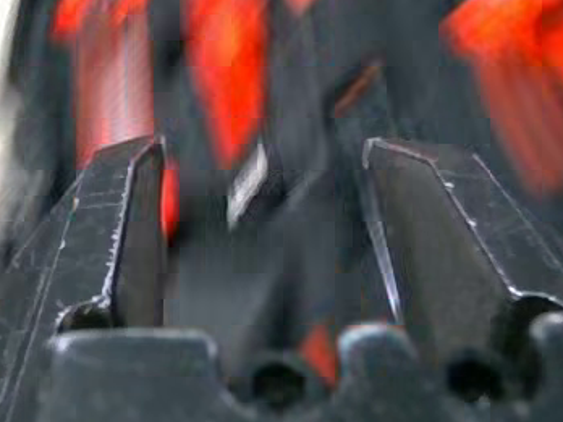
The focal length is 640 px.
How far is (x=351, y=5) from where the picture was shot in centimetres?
23.6

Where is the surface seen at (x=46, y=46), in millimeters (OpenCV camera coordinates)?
(-87, -61, 224)

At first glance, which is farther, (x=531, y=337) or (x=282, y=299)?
(x=282, y=299)

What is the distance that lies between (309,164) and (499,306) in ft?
0.473

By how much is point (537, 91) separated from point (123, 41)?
5.83 inches

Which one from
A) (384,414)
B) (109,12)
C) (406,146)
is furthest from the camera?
(109,12)

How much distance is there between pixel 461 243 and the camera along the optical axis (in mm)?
75

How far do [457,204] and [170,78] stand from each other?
0.165 meters

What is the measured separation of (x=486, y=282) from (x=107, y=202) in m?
0.042

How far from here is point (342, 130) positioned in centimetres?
21.5

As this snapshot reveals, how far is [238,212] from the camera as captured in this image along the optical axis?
20.3 cm

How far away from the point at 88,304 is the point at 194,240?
14.0cm

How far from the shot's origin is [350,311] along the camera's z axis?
194 millimetres

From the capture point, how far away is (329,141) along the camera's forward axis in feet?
0.698

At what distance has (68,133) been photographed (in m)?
0.211

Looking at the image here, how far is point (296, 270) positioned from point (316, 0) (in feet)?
0.348

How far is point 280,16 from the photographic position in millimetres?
235

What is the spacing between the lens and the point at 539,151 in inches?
8.46

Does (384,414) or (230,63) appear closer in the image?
(384,414)

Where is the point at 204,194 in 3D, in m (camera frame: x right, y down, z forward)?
(-0.025, -0.005, 0.206)

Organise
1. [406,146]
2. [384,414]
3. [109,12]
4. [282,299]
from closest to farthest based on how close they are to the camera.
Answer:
[384,414]
[406,146]
[282,299]
[109,12]

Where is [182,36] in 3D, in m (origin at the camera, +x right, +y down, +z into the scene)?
(-0.037, -0.065, 0.231)

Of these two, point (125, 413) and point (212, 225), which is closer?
point (125, 413)
